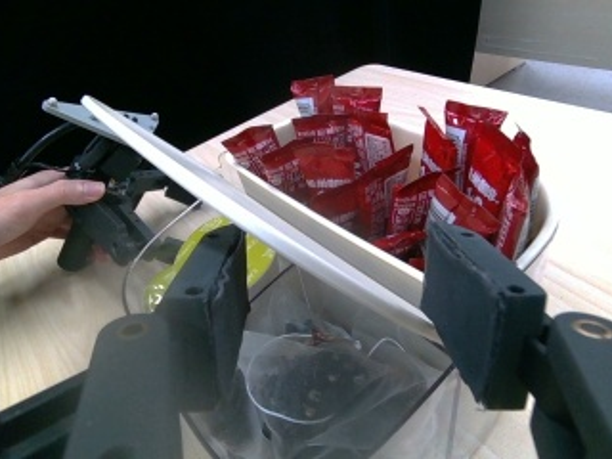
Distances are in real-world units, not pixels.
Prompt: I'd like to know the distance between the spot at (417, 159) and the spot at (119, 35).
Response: 86.2 centimetres.

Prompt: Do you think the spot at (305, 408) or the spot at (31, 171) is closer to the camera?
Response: The spot at (305, 408).

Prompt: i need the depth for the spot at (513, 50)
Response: 159.0 centimetres.

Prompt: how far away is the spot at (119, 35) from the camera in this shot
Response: 84.5 centimetres.

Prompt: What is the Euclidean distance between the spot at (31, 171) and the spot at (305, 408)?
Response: 33.1 centimetres.

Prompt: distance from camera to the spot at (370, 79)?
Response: 63.6 centimetres.

